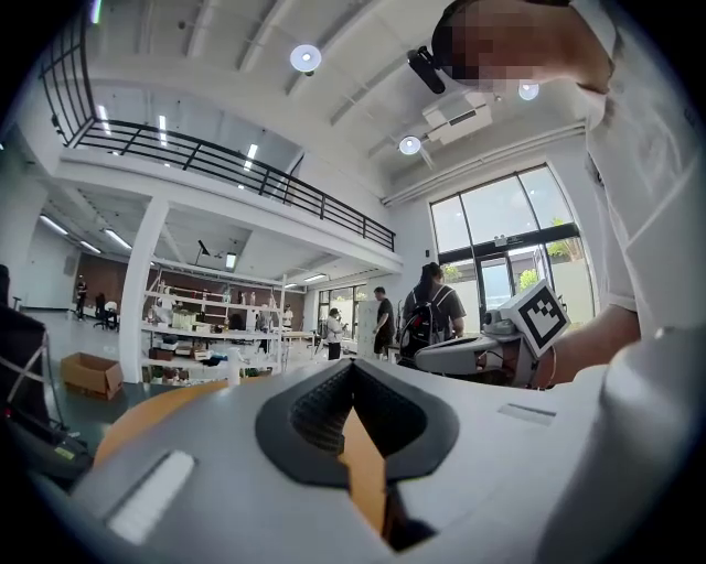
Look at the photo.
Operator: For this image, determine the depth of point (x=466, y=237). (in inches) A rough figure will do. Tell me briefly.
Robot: Point (x=466, y=237) sits 146 inches from the camera.
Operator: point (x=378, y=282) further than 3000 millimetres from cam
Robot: Yep
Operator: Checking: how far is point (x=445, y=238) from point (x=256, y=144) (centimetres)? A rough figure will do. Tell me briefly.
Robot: The estimated distance from point (x=256, y=144) to point (x=445, y=238) is 583 centimetres.
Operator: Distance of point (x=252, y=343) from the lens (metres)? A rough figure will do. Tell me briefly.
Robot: Looking through the camera, point (x=252, y=343) is about 5.70 metres away.
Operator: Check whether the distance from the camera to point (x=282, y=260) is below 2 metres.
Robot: Nope
